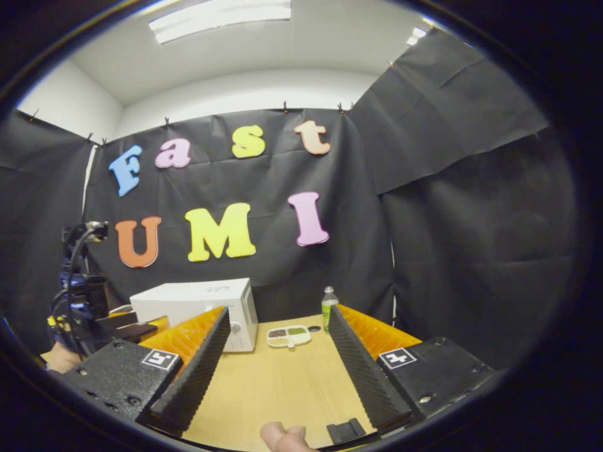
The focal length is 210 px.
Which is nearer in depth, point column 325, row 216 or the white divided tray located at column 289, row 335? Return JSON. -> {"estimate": "white divided tray located at column 289, row 335"}
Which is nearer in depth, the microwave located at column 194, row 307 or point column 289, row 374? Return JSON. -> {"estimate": "point column 289, row 374"}
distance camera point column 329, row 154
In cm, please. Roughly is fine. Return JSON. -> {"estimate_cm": 113}
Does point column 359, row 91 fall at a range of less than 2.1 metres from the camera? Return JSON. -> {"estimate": true}
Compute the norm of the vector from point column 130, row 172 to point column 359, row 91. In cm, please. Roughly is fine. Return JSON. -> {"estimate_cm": 191}
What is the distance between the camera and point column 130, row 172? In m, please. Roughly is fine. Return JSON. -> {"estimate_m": 0.84}
